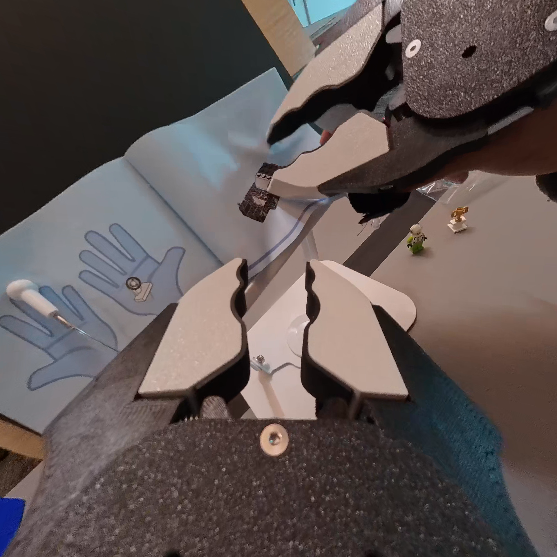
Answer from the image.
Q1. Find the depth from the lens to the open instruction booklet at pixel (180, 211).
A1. 144 millimetres

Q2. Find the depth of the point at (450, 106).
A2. 86 millimetres

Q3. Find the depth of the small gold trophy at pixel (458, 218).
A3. 305 millimetres

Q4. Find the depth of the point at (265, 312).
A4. 365 millimetres

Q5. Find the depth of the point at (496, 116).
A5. 84 millimetres

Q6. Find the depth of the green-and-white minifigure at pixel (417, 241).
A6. 307 millimetres

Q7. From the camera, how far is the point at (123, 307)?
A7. 131 millimetres

